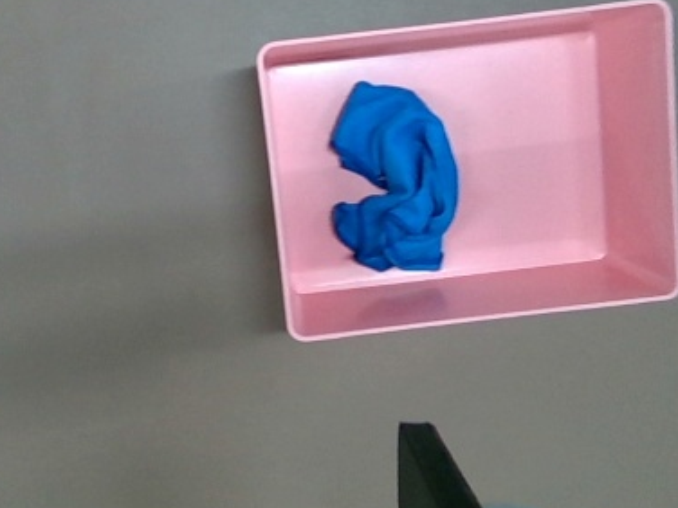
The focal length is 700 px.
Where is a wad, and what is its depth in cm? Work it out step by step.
Position in the image: (395, 177)
Endpoints: (394, 87), (394, 267)
Apparent size = 267 - 87 = 180 px
True size ~ 16.1 cm
Depth = focal length * true size / apparent size = 700 * 16.1 / 180 = 62.6 cm
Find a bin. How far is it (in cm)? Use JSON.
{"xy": [639, 163], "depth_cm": 59.0}
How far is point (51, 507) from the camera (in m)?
0.693
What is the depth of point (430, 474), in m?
0.126
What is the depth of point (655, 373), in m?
0.666
